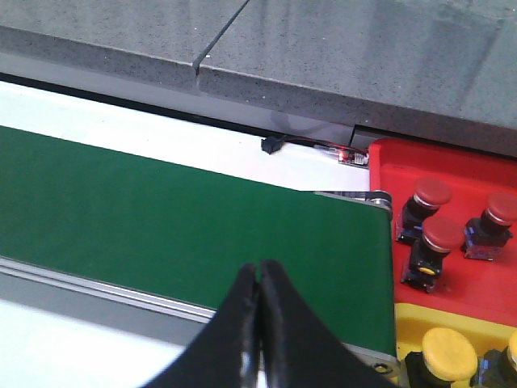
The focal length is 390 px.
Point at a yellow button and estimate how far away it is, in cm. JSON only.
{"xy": [449, 355], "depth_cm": 28.0}
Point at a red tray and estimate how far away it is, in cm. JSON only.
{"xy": [478, 288], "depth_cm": 41.4}
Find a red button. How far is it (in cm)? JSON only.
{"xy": [431, 190], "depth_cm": 40.8}
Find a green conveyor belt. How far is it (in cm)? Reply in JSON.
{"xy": [139, 222], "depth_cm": 35.4}
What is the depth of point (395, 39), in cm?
65.2
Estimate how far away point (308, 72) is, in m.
0.537
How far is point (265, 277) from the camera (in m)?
0.101
